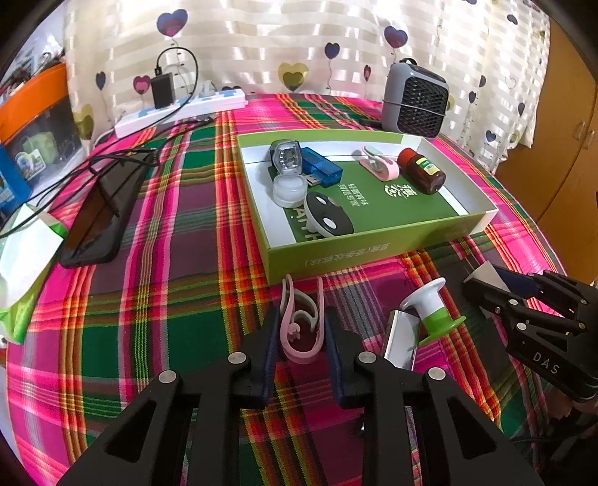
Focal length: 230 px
what's the real distance point (204,166) to point (333,240)
Tell me briefly.
Approximately 17.3 cm.
Tell me if point (171,315) is farther away than point (412,123).
no
Point (454,126) to point (351,210), how far? Tell me briefly.
~72.2 cm
whats closer to the camera point (454,126) or point (351,210)
Tell me briefly.
Pretty sure it's point (351,210).
Which one is deeper in the image, point (333,240) or point (204,166)? Tell me briefly.
Point (204,166) is the farther one.
In the actual world, point (412,123) is how far from point (171,315)? Tell me briefly.
Just about 38.5 cm.
Find the depth of point (351,431). Tell me briefly.
I'd say 9.1 cm.
